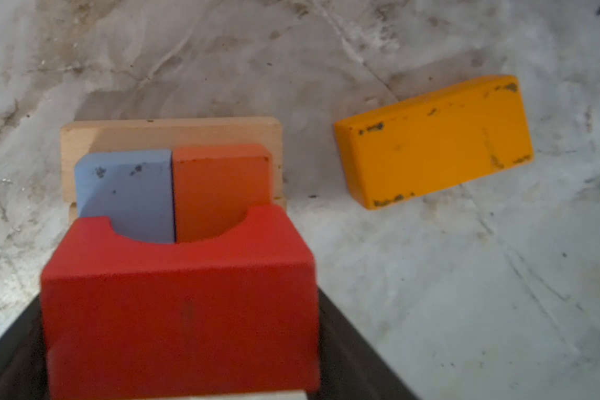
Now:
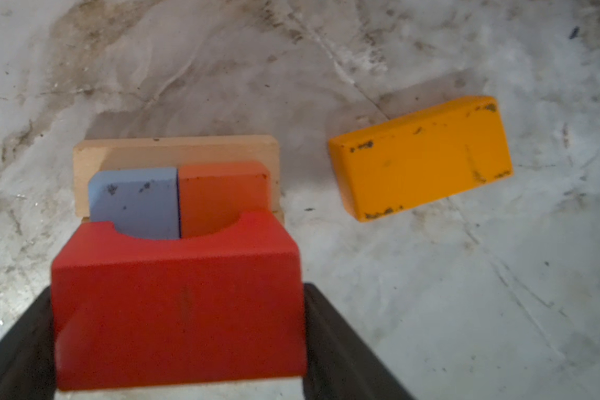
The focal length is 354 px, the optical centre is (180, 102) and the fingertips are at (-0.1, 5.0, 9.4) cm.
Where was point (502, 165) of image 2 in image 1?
[521, 149]
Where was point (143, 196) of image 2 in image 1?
[134, 180]
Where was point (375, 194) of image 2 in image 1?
[384, 180]
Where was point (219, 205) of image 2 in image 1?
[217, 191]
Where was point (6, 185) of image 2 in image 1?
out of view
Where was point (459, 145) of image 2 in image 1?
[476, 128]
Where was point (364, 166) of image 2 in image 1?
[373, 151]
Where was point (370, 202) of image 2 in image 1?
[379, 188]
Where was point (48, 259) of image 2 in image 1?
[36, 250]
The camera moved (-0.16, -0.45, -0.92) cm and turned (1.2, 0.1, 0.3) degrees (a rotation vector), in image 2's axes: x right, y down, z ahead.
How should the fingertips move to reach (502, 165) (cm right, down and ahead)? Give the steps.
Same point in image 1: (521, 149)
Lens distortion: small
Corrected for the turn = (521, 149) rotated by (-1.2, -0.1, -0.3) degrees = (521, 155)
Shift in x = 521 − 502 = 19 px
Pixels from centre = 521 − 180 = 341 px
Depth = (focal length × move right − pixels from centre × move ahead) / shift = (354 × (-0.16) − 341 × (-0.92)) / 19 = (-56.64 − (-313.72)) / 19 = 257.08 / 19 = 13.5 cm
Right of the camera = (x − centre x) × depth / focal length = (502 − 180) × 13.5 / 354 = 12.3 cm
Down from the camera = (y − centre y) × depth / focal length = (165 − 102) × 13.5 / 354 = 2.4 cm
From the fingertips = (right, down, depth) − fingertips = (12.3, 2.4, 13.5) − (-0.1, 5.0, 9.4) = (12.4, -2.6, 4.1) cm
Between the fingers? no
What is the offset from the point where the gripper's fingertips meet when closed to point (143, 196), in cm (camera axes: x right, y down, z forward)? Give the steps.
Same point in image 1: (134, 180)
Lens distortion: small
Corrected for the turn = (134, 180) rotated by (-1.2, -0.1, -0.3) degrees = (134, 188)
Shift in x = 134 − 143 = -9 px, too small to triangulate
Depth by eye ≈ 11.3 cm
Right of the camera ≈ -1.2 cm
Down from the camera ≈ 2.8 cm
From the fingertips = (right, down, depth) − fingertips = (-1.2, 2.8, 11.3) − (-0.1, 5.0, 9.4) = (-1.1, -2.2, 1.9) cm
Between the fingers? no
